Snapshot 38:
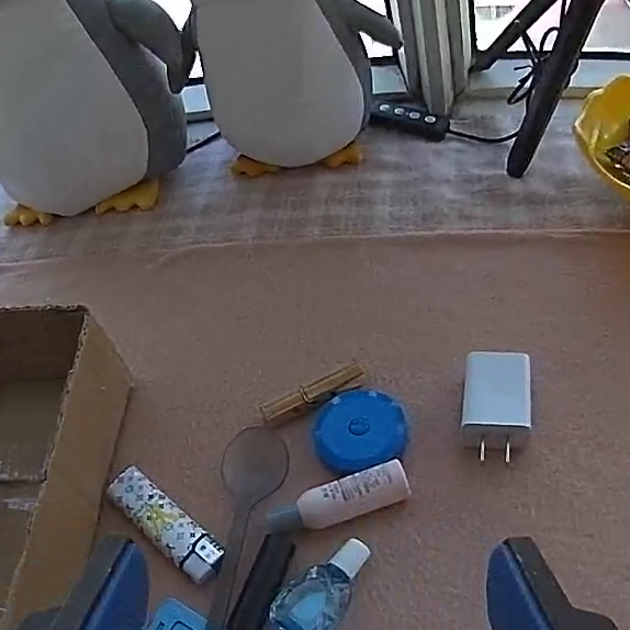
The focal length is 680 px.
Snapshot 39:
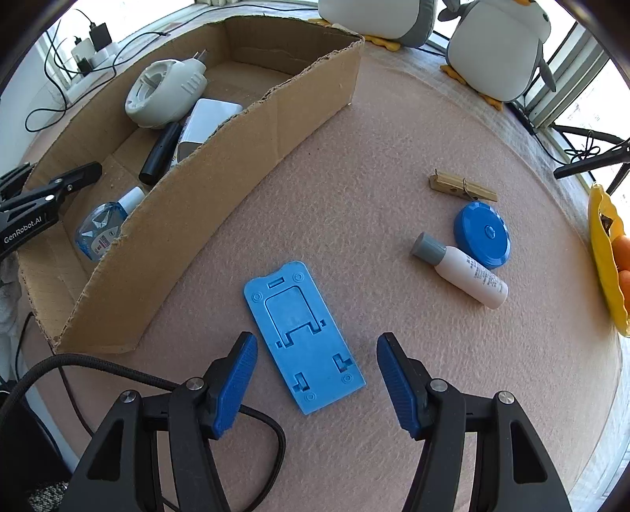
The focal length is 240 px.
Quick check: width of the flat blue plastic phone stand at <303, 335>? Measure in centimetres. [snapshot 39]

3.7 cm

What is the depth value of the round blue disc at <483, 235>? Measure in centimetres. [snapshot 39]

13.5 cm

